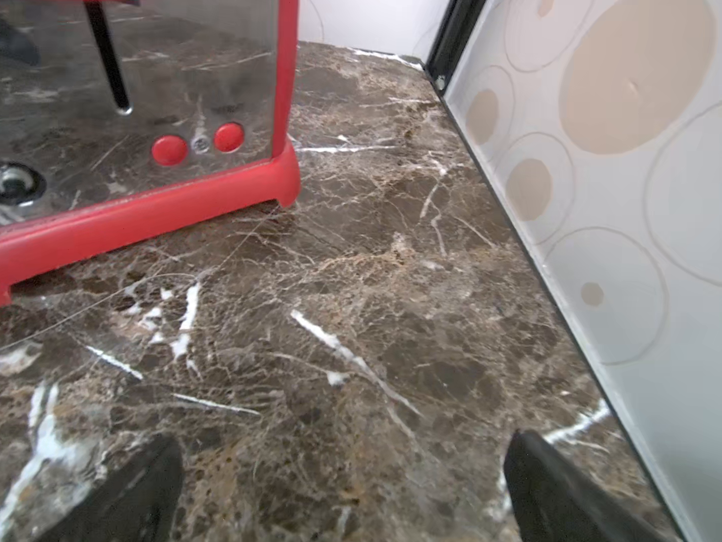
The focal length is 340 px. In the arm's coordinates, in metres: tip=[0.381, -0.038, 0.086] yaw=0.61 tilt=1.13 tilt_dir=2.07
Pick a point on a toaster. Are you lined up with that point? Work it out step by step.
Toaster: pixel (74, 140)
Spot straight below the gripper: (312, 482)
Offset right in the image ≈ -0.109 m
Offset up in the image ≈ 0.095 m
Image right, in the arm's axes = (cos(yaw), sin(yaw)) = (cos(0.61), sin(0.61)) = (0.820, 0.573)
Image up, in the arm's axes = (-sin(yaw), cos(yaw)) = (-0.573, 0.820)
Move = offset right * image right + offset up * image up = -0.109 * (0.820, 0.573) + 0.095 * (-0.573, 0.820) = (-0.144, 0.015) m
Target = tip + move = (0.381, -0.038) + (-0.144, 0.015) = (0.237, -0.023) m
Length of the move = sqrt((-0.144)^2 + 0.015^2) = 0.145 m
Lined up (within 0.02 m)? 0.145 >= 0.02, so no
